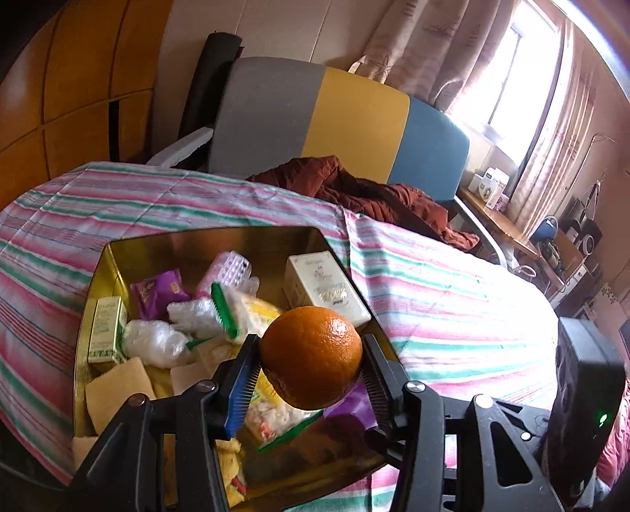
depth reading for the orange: 4 in
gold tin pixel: 212,236
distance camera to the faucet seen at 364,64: Not visible
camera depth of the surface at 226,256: 10 in
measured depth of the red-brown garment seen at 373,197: 24 in
